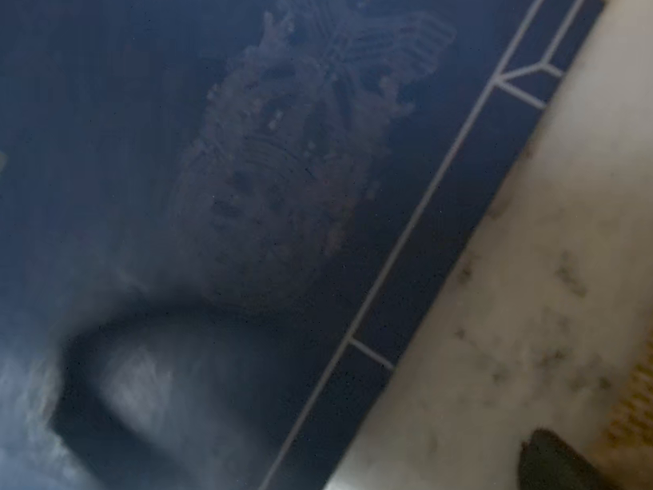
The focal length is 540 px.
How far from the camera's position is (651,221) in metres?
0.107

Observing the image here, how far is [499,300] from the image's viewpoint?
0.365ft

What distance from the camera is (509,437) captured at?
4.50 inches

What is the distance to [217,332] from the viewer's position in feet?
0.345

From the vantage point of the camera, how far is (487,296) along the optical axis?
11.1cm

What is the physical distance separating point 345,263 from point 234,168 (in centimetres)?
2.6

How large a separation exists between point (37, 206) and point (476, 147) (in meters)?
0.085

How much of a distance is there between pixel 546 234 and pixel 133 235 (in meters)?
0.078

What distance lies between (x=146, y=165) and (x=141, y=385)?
41mm

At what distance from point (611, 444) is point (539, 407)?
0.45 inches

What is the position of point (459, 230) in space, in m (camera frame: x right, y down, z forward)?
(0.023, -0.003, 0.102)

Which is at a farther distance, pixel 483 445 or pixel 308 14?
pixel 483 445

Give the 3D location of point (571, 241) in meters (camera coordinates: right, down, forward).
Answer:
(0.044, -0.002, 0.108)

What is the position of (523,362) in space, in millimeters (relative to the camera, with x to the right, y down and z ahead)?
(36, 19, 112)

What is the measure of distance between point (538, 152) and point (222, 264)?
0.062 meters

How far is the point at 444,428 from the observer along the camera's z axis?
0.115m

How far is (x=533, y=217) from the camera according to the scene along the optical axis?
0.108 m

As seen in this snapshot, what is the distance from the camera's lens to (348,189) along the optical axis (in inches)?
3.91

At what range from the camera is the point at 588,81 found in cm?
10.4
